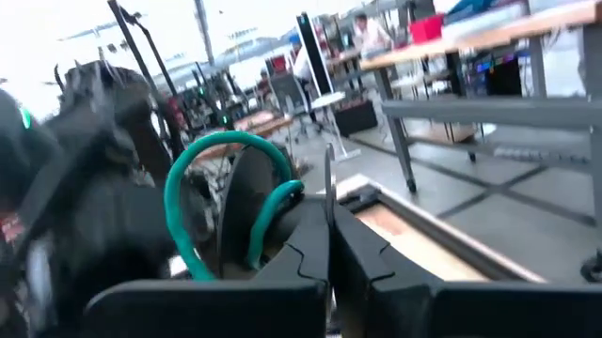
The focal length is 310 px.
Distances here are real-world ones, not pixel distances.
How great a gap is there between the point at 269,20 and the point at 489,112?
14.596ft

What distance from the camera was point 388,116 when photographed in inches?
82.02

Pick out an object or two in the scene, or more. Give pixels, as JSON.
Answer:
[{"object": "green cord", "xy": [276, 199]}]

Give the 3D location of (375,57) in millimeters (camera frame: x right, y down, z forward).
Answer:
(443, -636, 1767)

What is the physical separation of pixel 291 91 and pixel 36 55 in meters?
3.593

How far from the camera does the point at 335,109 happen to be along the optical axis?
155.87 inches

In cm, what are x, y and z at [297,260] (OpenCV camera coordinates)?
(0.0, 2.0, 6.5)

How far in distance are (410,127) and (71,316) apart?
7.658ft

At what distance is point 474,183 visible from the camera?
6.632 feet

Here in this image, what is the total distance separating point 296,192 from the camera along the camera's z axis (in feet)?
0.415

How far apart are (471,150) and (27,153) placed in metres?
1.786

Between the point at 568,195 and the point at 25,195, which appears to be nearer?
the point at 25,195

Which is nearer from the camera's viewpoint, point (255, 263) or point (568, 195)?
point (255, 263)

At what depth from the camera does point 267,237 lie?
119mm

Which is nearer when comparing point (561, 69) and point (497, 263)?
point (497, 263)

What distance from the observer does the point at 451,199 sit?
1.947m

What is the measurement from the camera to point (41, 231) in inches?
6.82

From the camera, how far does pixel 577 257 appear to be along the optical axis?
122.6 cm
